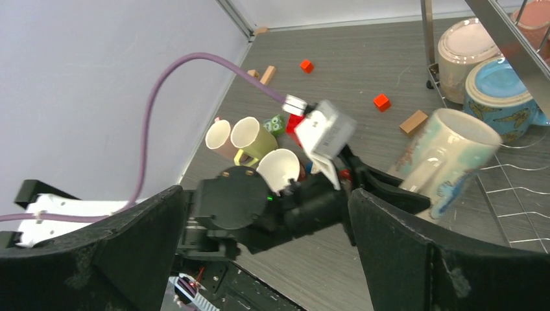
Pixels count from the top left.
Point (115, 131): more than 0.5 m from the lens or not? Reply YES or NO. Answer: YES
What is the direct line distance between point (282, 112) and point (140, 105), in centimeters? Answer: around 42.7 cm
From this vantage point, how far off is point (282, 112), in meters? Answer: around 0.786 m
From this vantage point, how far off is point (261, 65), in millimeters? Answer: around 918 mm
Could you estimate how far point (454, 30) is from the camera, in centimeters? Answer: around 42.9 cm
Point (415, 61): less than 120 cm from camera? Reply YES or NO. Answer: YES
